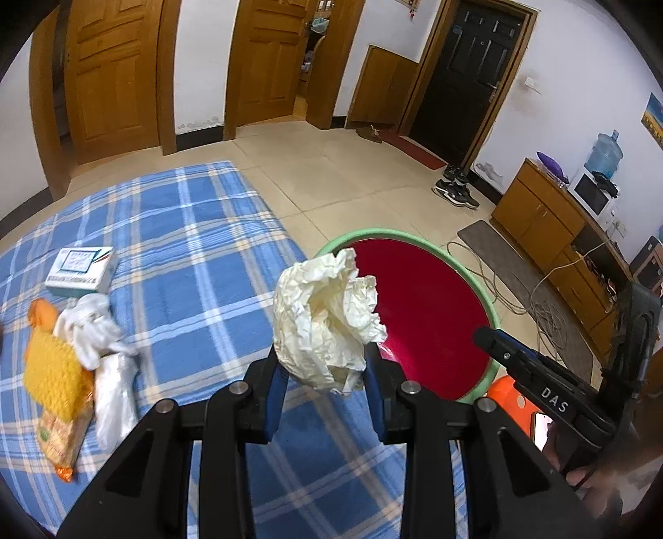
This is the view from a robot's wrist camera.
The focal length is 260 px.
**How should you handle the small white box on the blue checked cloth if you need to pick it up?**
Grip it gently by its opposite sides so that you don't crush it.

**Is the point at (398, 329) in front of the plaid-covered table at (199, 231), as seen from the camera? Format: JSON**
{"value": false}

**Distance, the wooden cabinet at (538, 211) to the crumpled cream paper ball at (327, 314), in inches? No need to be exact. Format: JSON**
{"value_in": 72}

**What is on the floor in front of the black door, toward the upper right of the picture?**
A pair of dark shoes

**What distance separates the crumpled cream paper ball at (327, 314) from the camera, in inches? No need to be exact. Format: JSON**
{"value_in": 4}

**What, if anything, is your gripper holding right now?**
A crumpled piece of paper

